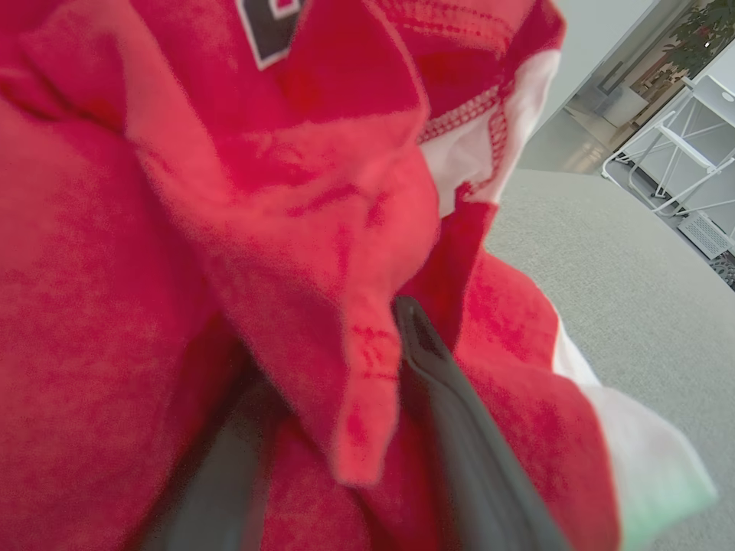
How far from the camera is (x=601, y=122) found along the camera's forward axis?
12.488 feet

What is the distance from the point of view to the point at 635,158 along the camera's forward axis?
2.773 metres

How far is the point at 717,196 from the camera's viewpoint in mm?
2469

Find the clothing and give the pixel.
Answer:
[76, 268]

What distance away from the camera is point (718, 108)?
2091 millimetres

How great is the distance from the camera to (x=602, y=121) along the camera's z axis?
3819 millimetres

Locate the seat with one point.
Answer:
(649, 305)
